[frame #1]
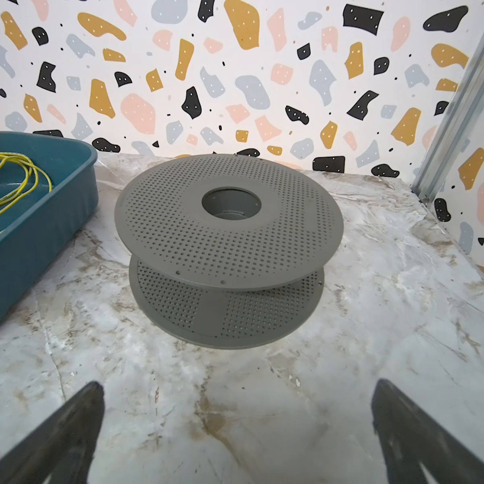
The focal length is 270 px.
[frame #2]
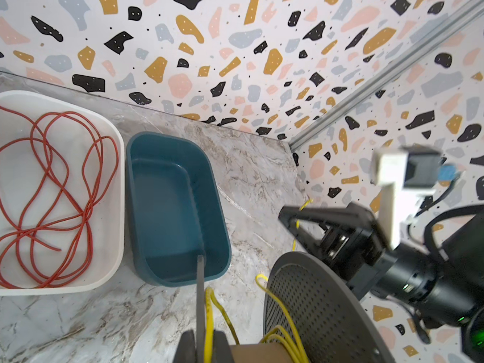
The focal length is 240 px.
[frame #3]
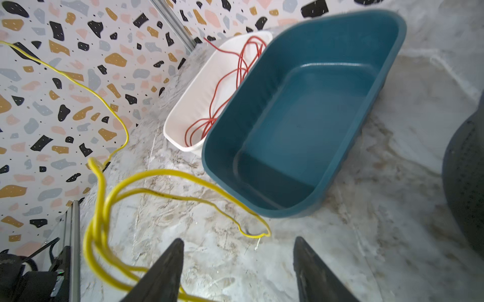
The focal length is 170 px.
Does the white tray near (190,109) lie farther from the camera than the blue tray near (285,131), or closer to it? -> Farther.
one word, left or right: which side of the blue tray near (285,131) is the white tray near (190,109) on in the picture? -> Left.
